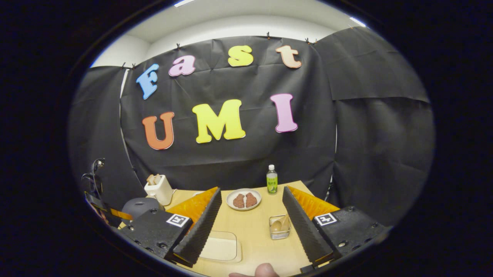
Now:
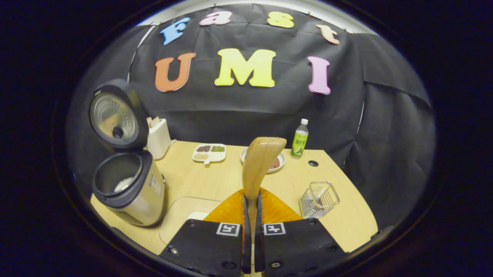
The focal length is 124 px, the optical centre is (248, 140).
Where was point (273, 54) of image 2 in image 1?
[239, 102]
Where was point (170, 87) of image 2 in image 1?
[161, 146]
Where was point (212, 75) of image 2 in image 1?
[193, 133]
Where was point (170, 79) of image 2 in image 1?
[159, 138]
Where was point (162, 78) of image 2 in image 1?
[152, 137]
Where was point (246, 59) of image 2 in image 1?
[217, 114]
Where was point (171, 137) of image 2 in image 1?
[173, 187]
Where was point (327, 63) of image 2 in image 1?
[290, 96]
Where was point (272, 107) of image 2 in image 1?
[247, 154]
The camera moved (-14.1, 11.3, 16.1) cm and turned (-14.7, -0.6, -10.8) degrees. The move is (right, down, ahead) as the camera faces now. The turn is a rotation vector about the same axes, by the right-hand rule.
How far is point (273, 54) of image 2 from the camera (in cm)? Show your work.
Same point in image 1: (239, 102)
Lens distortion: too large to triangulate
Estimated depth ≈ 58.5 cm
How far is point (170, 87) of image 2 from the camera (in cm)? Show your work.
Same point in image 1: (161, 146)
Lens distortion: too large to triangulate
Estimated depth ≈ 60.4 cm
